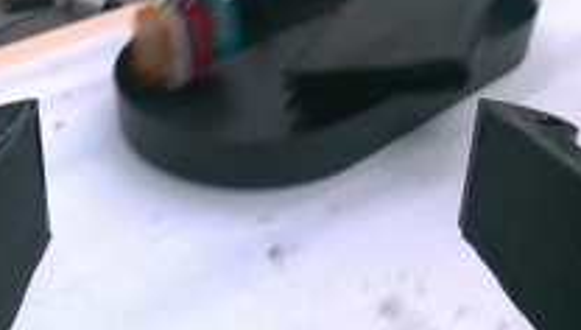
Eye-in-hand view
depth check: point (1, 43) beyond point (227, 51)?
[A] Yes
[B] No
A
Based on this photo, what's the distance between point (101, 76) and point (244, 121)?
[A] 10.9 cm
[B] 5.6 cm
A
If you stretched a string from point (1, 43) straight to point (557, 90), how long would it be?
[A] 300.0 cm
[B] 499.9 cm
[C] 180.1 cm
C
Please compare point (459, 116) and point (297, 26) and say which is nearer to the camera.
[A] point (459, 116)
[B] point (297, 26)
A
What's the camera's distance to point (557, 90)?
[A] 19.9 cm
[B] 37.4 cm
B
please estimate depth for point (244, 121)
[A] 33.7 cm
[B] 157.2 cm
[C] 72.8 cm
A
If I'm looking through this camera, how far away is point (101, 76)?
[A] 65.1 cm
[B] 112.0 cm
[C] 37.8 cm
C
